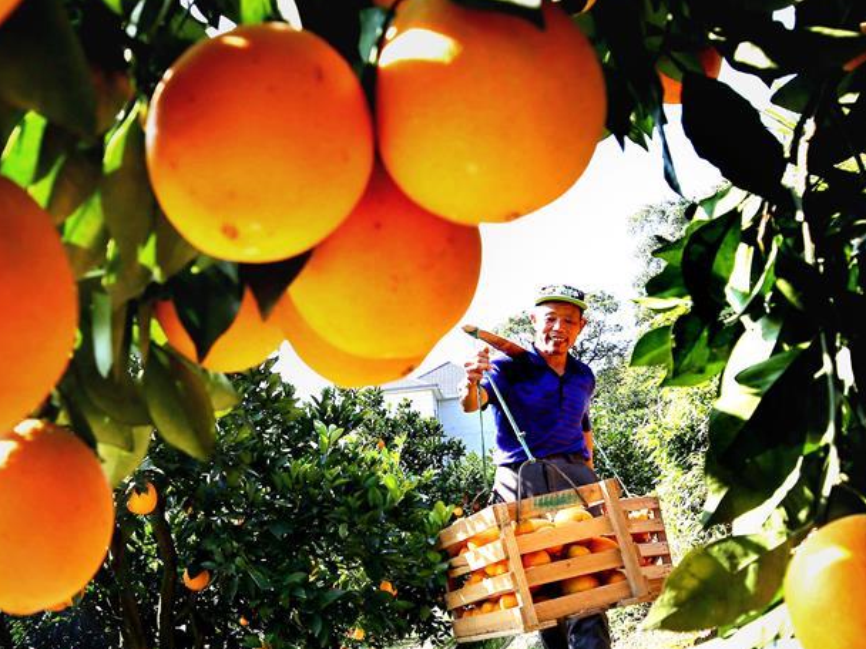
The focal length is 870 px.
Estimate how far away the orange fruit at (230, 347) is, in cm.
52.1
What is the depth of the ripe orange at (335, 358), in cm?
51.9
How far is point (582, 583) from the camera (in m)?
3.389
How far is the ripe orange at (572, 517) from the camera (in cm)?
350.4
